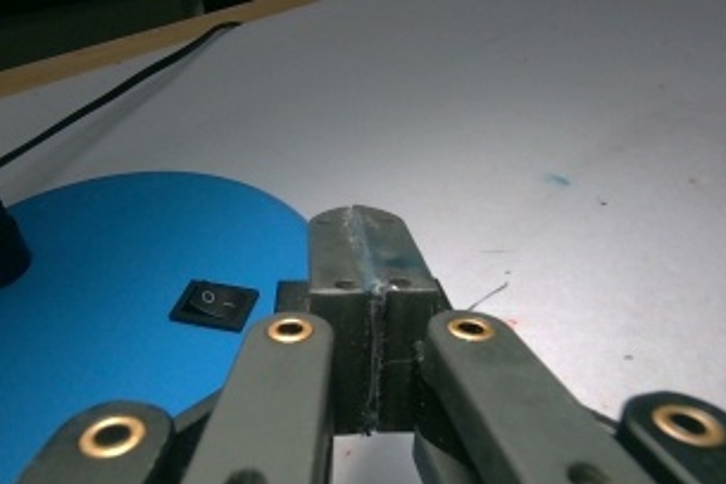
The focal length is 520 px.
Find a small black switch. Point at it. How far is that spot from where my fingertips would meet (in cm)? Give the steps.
Where the fingertips would meet: at (346, 264), depth ≈ 10.8 cm
Small black switch: at (213, 303), depth ≈ 14.3 cm
Ahead = object depth − fingertip depth = 14.3 − 10.8 = 3.5 cm
Right of the fingertips ≈ -3.5 cm
Down from the fingertips ≈ 0.9 cm
Straight-line distance = √(ahead² + right² + down²) = √(3.5² + (-3.5)² + 0.9²) = 5.0 cm
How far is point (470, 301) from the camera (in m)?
0.18
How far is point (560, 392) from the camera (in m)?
0.06
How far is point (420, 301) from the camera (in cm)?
8.3
